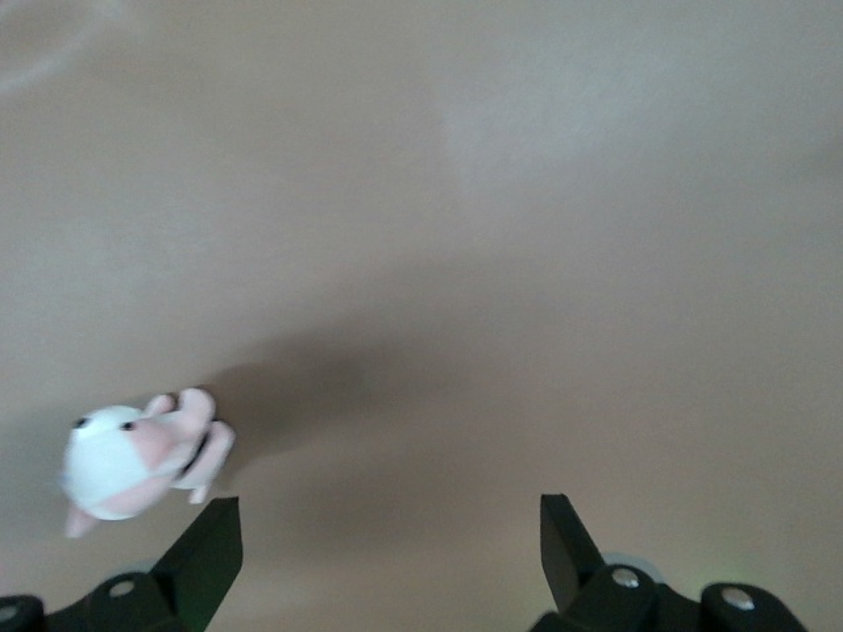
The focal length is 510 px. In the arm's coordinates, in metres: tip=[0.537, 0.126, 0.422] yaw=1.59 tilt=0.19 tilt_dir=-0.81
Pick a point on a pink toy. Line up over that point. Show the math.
Pink toy: at (127, 454)
Going straight down, the gripper lands at: (464, 279)
Offset right in the picture ≈ -0.316 m
Offset up in the picture ≈ -0.145 m
Picture right, in the arm's axes = (cos(yaw), sin(yaw)) = (cos(1.59), sin(1.59)) = (-0.019, 1.000)
Picture up, in the arm's axes = (-sin(yaw), cos(yaw)) = (-1.000, -0.019)
Move = offset right × picture right + offset up × picture up = -0.316 × (-0.019, 1.000) + (-0.145) × (-1.000, -0.019) = (0.151, -0.313) m
New position = tip + move = (0.537, 0.126) + (0.151, -0.313) = (0.688, -0.187) m
Distance to move = √(0.151² + (-0.313)²) = 0.348 m
Lined up before the move (within 0.02 m)? 0.348 ≥ 0.02, so no
